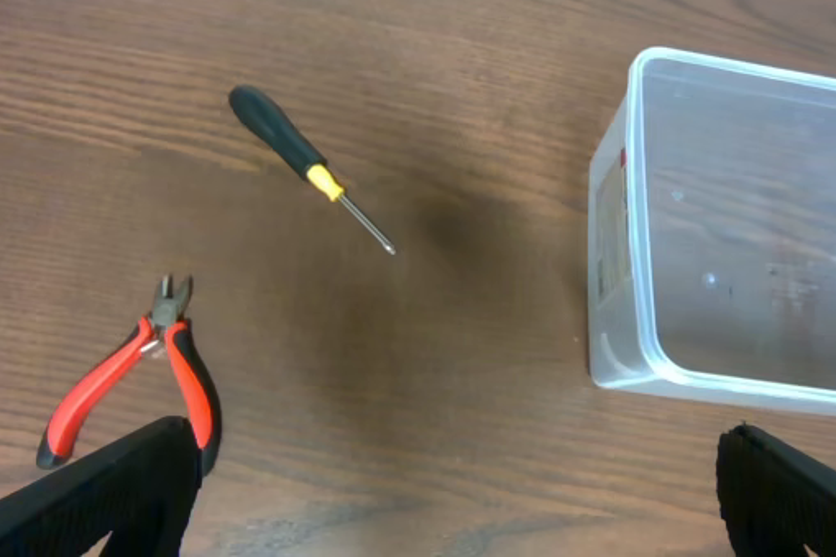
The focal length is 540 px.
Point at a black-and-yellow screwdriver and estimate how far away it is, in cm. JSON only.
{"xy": [253, 105], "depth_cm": 34.5}
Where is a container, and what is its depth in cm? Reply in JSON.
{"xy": [787, 188], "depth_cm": 39.2}
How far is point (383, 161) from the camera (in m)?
0.355
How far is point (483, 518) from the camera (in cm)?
28.2
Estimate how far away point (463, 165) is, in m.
0.363
